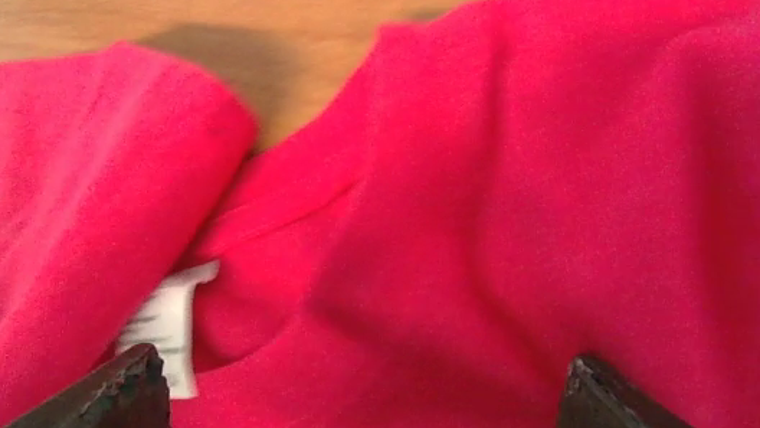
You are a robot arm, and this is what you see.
Operator: Say whether the white label is left of the gripper. Return JSON.
Robot: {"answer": true}
Operator: Would the white label remain out ahead of the end effector after it moves 60 millimetres forward? Return JSON.
Robot: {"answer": false}
Operator: Q: in the gripper's own frame, how should the end effector translate to align with the red shirt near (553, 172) in mm? A rough figure will do. Return JSON. Count right and up as positive.
Robot: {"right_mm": 38, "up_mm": 22}
